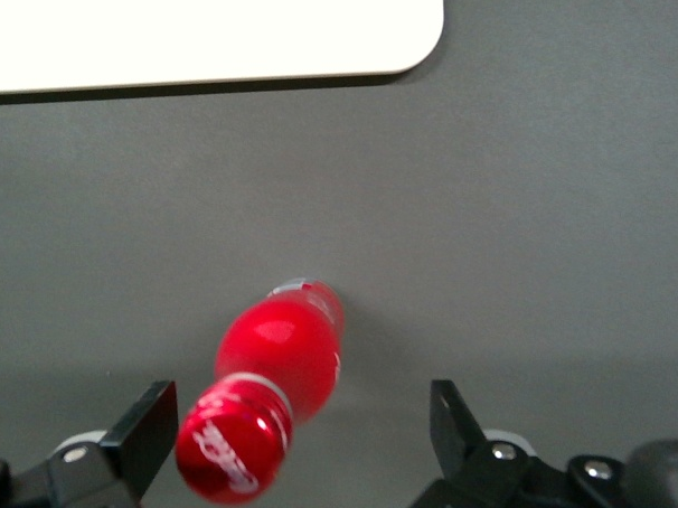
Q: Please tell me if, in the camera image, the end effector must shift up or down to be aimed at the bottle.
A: up
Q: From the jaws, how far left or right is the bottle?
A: left 0.7 cm
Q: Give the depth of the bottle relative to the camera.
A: 14.6 cm
